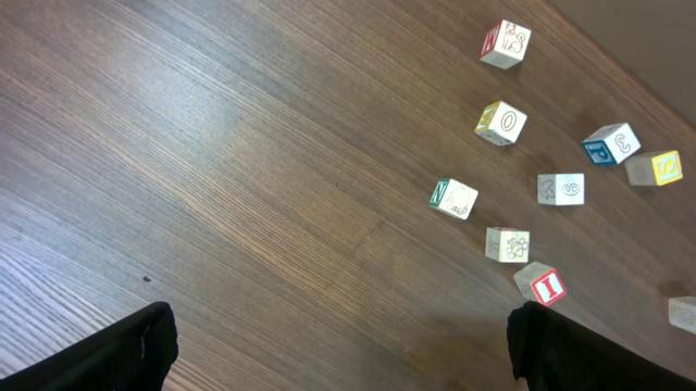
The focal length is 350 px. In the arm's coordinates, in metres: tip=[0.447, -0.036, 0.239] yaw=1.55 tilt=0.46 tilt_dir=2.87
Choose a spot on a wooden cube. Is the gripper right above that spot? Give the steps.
Wooden cube: pixel (506, 43)
Spot straight below the gripper: (317, 227)
Offset right in the image ≈ 0.174 m
Offset up in the image ≈ 0.175 m
Image right, in the arm's axes = (cos(yaw), sin(yaw)) = (cos(1.55), sin(1.55)) = (0.021, 1.000)
Image up, in the arm's axes = (-sin(yaw), cos(yaw)) = (-1.000, 0.021)
Move = offset right × image right + offset up × image up = 0.174 × (0.021, 1.000) + 0.175 × (-1.000, 0.021) = (-0.171, 0.178) m
Target = tip + move = (0.447, -0.036) + (-0.171, 0.178) = (0.276, 0.142) m
Length of the move = √((-0.171)² + 0.178²) = 0.247 m
Lined up (within 0.02 m)? 0.247 ≥ 0.02, so no
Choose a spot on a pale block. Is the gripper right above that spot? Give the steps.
Pale block: pixel (559, 186)
Spot straight below the gripper: (317, 227)
Offset right in the image ≈ 0.232 m
Offset up in the image ≈ 0.042 m
Image right, in the arm's axes = (cos(yaw), sin(yaw)) = (cos(1.55), sin(1.55)) = (0.021, 1.000)
Image up, in the arm's axes = (-sin(yaw), cos(yaw)) = (-1.000, 0.021)
Move = offset right × image right + offset up × image up = 0.232 × (0.021, 1.000) + 0.042 × (-1.000, 0.021) = (-0.037, 0.233) m
Target = tip + move = (0.447, -0.036) + (-0.037, 0.233) = (0.410, 0.197) m
Length of the move = √((-0.037)² + 0.233²) = 0.236 m
Lined up (within 0.02 m)? 0.236 ≥ 0.02, so no
